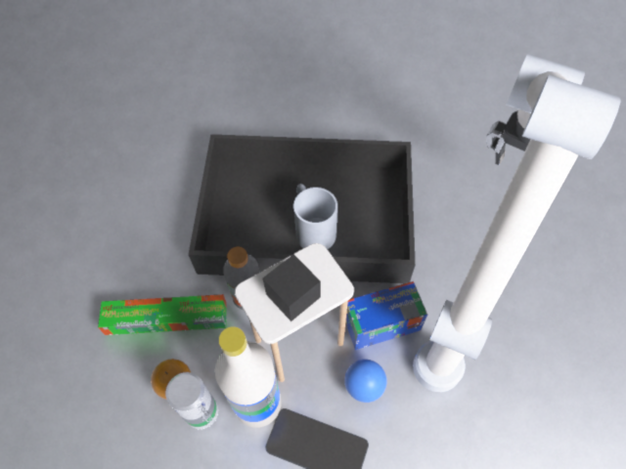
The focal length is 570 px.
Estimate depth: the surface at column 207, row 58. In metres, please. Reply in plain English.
It's roughly 1.292 m from the lens.

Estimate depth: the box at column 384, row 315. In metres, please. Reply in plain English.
It's roughly 0.901 m from the lens.

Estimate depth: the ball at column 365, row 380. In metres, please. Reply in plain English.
It's roughly 0.858 m from the lens.

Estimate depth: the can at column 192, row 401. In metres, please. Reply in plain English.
It's roughly 0.778 m from the lens.

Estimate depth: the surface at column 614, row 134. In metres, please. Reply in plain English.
It's roughly 1.170 m from the lens.

